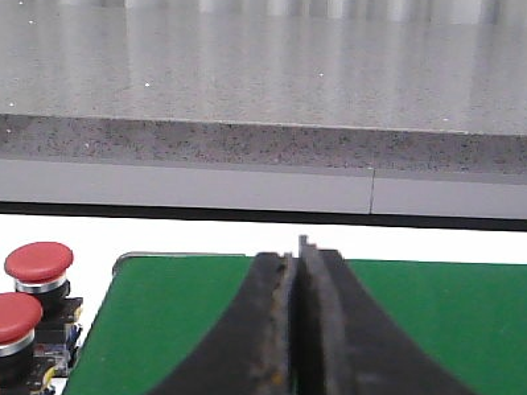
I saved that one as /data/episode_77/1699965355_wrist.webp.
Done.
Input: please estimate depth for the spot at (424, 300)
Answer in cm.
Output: Maybe 36.3 cm.
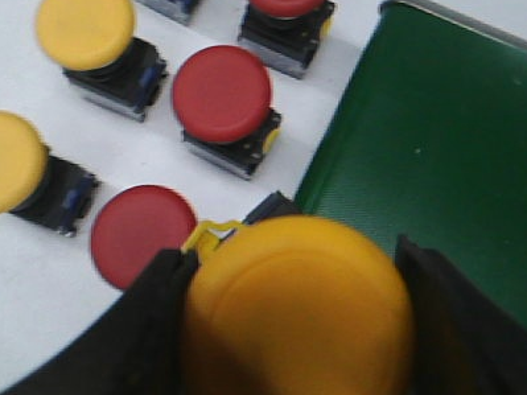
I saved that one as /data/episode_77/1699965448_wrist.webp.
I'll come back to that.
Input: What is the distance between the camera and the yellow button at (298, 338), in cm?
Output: Around 10.5 cm.
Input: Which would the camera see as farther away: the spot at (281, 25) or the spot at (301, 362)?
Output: I'd go with the spot at (281, 25).
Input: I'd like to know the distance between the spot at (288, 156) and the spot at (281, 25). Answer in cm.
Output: Roughly 6.7 cm in a straight line.
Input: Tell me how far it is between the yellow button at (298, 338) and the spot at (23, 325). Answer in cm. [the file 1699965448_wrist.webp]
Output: approx 23.0 cm
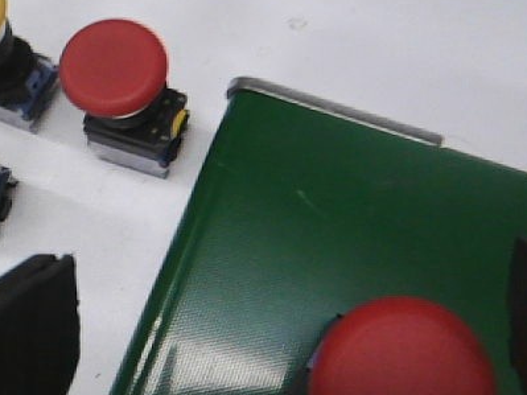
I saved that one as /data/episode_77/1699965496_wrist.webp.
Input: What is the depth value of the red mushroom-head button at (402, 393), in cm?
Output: Estimated at 12.6 cm.
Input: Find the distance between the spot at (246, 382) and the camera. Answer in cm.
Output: Its depth is about 20.5 cm.
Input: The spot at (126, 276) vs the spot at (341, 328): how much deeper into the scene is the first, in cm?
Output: It's 15.0 cm farther away.
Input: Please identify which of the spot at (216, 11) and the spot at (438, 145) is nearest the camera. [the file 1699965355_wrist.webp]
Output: The spot at (438, 145).
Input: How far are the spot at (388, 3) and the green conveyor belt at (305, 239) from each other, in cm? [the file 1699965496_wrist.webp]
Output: Straight line: 16.2 cm.
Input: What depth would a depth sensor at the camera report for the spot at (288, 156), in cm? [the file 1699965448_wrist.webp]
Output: 31.1 cm, roughly.
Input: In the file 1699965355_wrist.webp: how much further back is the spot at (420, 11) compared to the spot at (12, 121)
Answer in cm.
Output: Approximately 52.9 cm.
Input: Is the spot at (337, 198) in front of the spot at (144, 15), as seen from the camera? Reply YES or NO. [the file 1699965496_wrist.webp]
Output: YES
